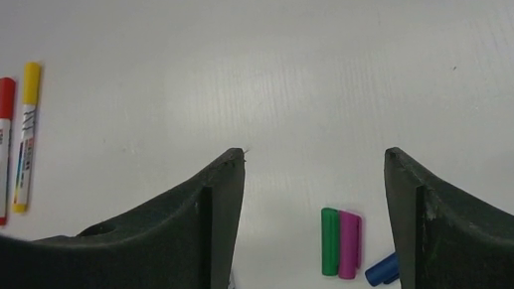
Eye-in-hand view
To bring the camera into contact with one of the yellow cap located at [33, 70] or the magenta cap located at [348, 221], which needs more travel?
the yellow cap
Suppose the green cap located at [328, 214] and the yellow cap located at [33, 70] were aligned directly in front of the lens, one behind the other. Which would be hidden, the yellow cap located at [33, 70] or the green cap located at [328, 214]?
the yellow cap
Would a small pan to the left move the yellow cap located at [33, 70] closer to the edge of the picture?
no
If someone wants the gripper to touch the yellow cap located at [33, 70], which way, left or right, should they move it in the camera's view?
left
Would the magenta cap located at [348, 221] get closer to the centre if the camera's view shifted right?
yes
